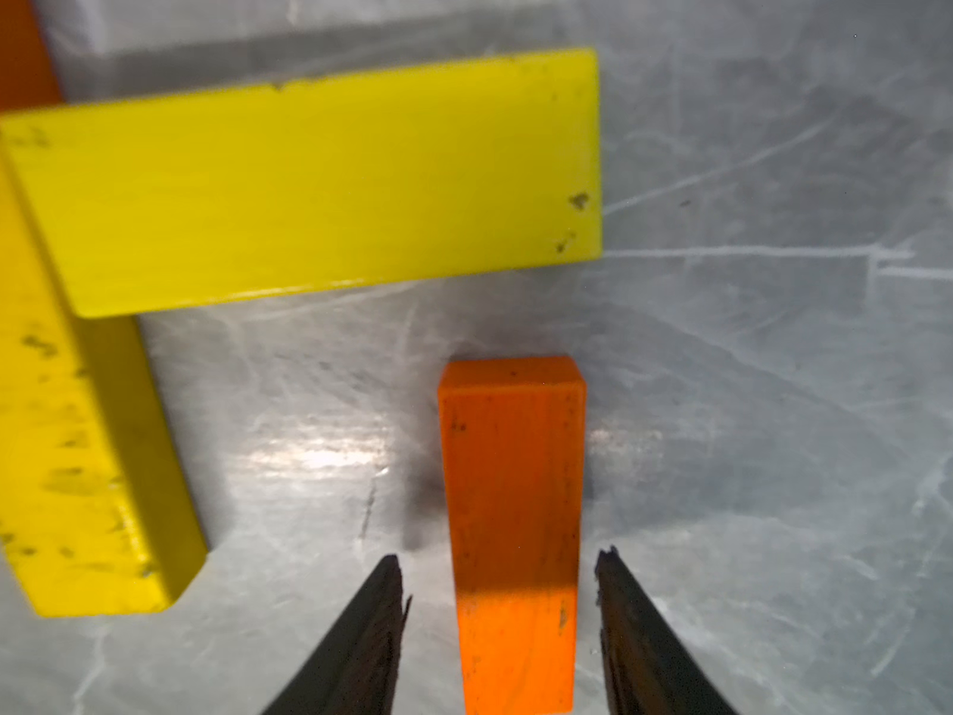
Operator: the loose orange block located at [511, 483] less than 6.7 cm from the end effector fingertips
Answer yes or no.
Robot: Yes
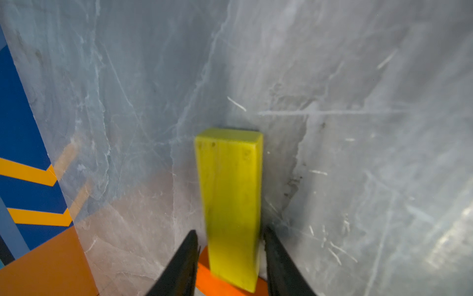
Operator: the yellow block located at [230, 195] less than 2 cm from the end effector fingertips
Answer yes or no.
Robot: No
